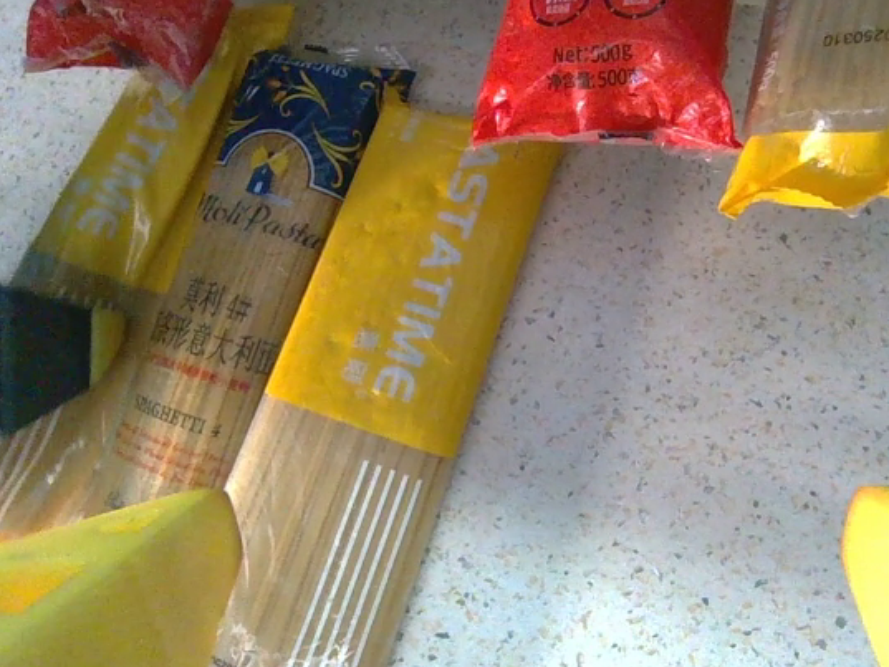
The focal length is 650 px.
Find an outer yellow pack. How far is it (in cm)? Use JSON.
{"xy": [93, 249], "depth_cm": 29.3}
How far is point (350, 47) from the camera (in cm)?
33.1
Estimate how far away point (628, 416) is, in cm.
26.0
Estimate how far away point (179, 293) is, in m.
0.282
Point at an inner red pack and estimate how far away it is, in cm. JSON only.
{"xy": [610, 52], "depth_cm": 19.5}
